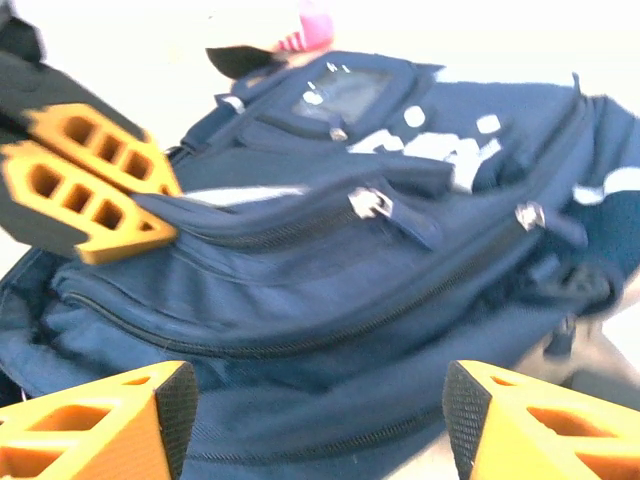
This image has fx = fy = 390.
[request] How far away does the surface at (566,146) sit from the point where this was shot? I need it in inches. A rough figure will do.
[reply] approx. 10 inches
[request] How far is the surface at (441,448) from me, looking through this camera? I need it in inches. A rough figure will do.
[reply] approx. 9 inches
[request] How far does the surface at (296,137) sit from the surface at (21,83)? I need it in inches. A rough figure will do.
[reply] approx. 10 inches
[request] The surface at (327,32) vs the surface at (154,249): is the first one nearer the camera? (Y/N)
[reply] N
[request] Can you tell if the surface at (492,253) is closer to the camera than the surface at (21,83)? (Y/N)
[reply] N
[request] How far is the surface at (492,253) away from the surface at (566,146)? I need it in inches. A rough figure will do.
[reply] approx. 5 inches
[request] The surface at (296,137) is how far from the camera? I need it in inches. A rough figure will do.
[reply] approx. 14 inches
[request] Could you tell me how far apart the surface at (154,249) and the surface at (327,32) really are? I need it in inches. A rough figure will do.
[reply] approx. 18 inches
